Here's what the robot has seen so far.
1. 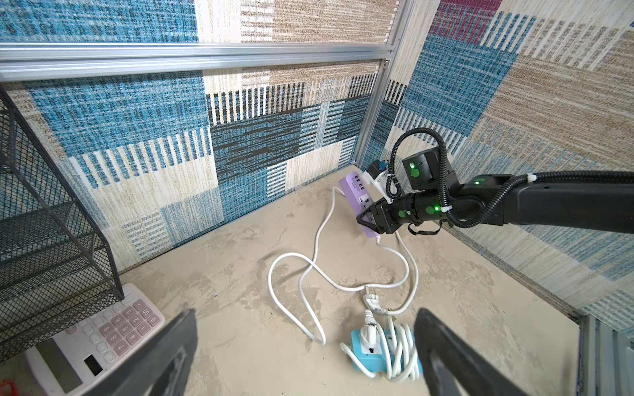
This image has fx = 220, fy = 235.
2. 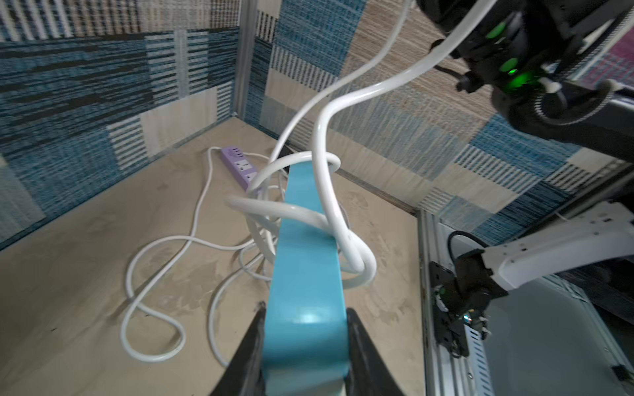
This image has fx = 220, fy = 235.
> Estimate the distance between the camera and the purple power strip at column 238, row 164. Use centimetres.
56.9
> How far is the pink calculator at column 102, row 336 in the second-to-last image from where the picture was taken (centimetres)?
36.3
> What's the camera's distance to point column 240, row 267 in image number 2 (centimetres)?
42.9
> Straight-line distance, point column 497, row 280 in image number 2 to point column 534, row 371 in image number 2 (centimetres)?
27.1
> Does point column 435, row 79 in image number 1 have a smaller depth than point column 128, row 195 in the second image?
No.
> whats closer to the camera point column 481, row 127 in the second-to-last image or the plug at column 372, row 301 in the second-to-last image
plug at column 372, row 301 in the second-to-last image
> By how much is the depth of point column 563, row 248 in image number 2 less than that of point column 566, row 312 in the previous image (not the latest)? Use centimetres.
21.4
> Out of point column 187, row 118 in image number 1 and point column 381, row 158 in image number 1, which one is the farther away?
point column 381, row 158 in image number 1
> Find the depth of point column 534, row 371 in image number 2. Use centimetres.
49.5
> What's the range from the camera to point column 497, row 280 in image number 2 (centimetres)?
42.2
